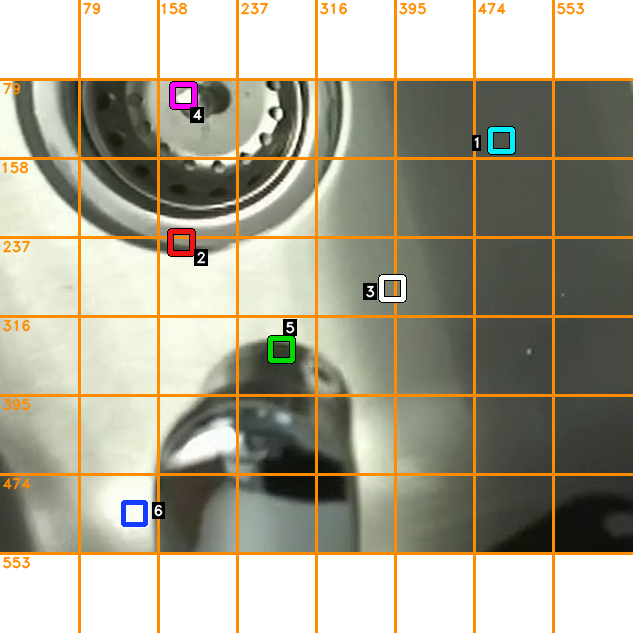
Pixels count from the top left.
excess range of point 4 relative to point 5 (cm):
30
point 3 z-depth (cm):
45
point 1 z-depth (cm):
42
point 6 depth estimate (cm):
48
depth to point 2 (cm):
45
